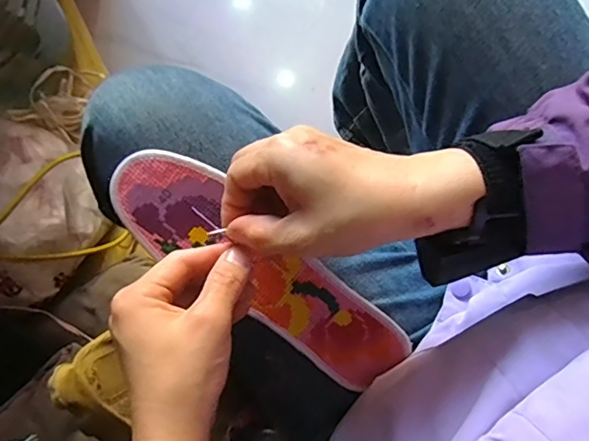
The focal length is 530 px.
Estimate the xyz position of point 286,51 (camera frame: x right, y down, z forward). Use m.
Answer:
(-0.014, -0.304, 0.943)

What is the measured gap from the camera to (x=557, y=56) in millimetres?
368

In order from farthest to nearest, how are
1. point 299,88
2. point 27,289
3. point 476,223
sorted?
1. point 299,88
2. point 27,289
3. point 476,223

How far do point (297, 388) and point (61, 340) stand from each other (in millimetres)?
423

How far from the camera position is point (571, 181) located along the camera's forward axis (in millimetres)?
261

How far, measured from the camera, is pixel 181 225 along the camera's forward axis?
355 millimetres

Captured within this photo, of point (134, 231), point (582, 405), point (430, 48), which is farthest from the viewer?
point (430, 48)

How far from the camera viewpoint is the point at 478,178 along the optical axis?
267mm

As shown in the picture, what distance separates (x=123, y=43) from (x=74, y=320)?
53.1cm

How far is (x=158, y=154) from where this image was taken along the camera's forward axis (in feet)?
1.129

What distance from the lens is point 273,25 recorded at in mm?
951

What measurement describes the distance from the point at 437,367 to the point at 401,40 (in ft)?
0.819

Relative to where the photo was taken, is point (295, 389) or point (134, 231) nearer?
point (134, 231)

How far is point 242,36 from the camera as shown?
96.0cm

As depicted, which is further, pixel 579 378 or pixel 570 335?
pixel 570 335

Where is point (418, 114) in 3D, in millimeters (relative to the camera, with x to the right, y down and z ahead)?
(104, -89, 442)

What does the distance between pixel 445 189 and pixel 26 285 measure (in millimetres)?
601

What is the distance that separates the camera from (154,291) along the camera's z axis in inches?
11.73

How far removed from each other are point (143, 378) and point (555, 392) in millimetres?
206

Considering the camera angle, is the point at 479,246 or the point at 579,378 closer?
the point at 579,378

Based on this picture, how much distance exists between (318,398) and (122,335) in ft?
0.573

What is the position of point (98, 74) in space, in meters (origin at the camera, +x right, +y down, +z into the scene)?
(-0.304, -0.227, 0.815)

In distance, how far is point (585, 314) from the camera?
0.295 meters
